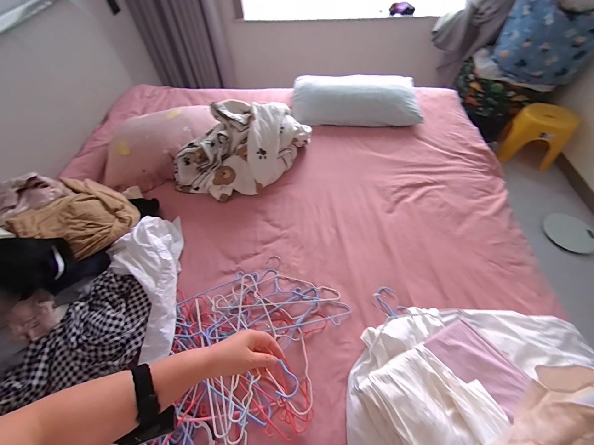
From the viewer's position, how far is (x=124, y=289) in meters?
0.816

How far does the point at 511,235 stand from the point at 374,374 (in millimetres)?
778

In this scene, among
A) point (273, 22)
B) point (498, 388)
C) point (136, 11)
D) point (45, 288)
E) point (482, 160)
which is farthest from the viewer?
point (273, 22)

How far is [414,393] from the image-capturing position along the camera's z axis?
65.1cm

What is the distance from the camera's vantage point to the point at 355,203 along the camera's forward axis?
1.121 metres

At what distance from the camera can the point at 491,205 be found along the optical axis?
3.579ft

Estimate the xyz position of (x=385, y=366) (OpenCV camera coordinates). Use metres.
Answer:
(0.238, 0.387, 0.713)

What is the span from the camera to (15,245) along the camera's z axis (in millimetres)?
748

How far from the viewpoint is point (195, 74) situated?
7.286 ft

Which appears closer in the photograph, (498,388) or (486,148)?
(498,388)

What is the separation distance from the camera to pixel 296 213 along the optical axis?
3.577 feet

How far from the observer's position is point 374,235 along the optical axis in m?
1.028

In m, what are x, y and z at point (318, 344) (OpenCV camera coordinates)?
(0.066, 0.371, 0.806)

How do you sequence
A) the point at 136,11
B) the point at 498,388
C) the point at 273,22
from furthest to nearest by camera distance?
the point at 273,22 → the point at 136,11 → the point at 498,388

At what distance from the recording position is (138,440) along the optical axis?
365 mm

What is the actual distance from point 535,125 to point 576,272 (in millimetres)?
998

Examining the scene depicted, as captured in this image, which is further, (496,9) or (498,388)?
(496,9)

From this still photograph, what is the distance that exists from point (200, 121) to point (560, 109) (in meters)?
2.301

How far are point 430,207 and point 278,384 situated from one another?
2.830 feet

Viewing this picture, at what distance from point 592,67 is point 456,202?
164.0cm

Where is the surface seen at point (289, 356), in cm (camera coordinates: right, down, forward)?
(-2.1, 39.0, 77.0)

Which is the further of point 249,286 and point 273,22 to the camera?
point 273,22

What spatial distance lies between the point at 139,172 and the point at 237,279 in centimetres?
68.8
